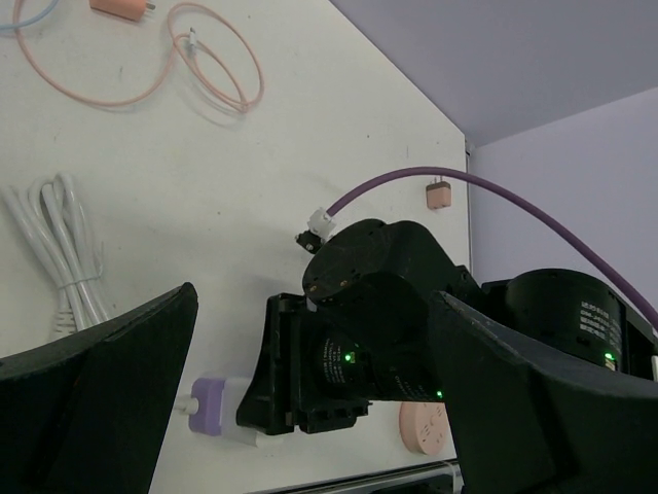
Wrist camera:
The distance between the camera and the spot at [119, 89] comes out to 14.8 inches.
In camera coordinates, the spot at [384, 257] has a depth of 7.3 inches.
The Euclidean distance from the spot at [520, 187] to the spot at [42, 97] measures 35.1 inches.
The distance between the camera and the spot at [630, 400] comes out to 2.0 inches.
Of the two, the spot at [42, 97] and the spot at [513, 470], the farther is the spot at [42, 97].
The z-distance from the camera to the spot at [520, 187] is 35.8 inches.
